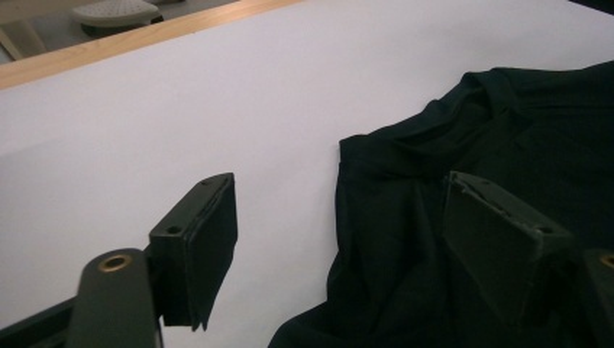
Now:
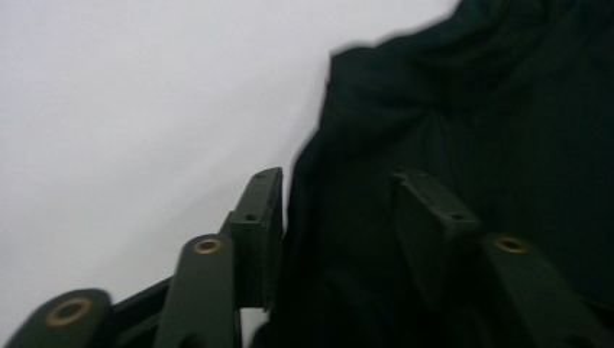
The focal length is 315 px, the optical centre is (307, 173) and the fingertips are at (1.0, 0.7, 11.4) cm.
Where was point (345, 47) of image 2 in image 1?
[348, 136]
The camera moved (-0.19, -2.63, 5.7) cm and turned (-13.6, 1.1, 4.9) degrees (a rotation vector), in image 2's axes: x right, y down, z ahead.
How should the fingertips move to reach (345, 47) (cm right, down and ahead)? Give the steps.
Match in image 1: (348, 136)
Lens distortion: small
With the camera's turn undone = (348, 136) rotated by (13.6, -1.1, -4.9) degrees = (337, 53)
Disparity in x = 337 - 345 = -8 px, too small to triangulate
Depth: about 16.5 cm
Right of the camera = (x - centre x) * depth / focal length = (345 - 307) * 16.5 / 315 = 2.0 cm
Down from the camera = (y - centre y) * depth / focal length = (47 - 173) * 16.5 / 315 = -6.6 cm
Offset = (right, down, depth) - fingertips = (2.0, -6.6, 16.5) - (1.0, 0.7, 11.4) = (1.0, -7.3, 5.1) cm
Is that point where the fingertips would close? no
